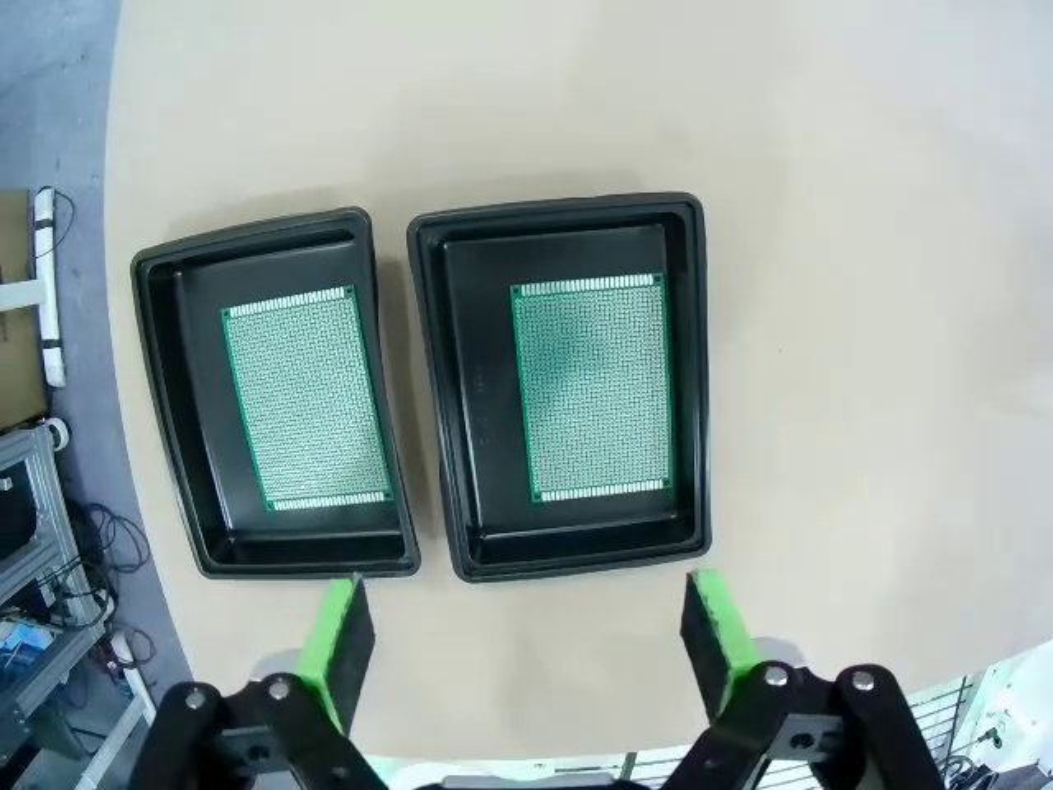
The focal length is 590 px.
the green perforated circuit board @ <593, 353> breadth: 79 mm
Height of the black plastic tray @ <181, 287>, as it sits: 35 mm
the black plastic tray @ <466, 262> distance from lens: 294 mm
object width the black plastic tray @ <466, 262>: 134 mm
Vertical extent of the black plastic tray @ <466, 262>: 31 mm
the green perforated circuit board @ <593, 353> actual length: 120 mm
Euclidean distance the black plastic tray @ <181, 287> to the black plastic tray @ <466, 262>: 160 mm
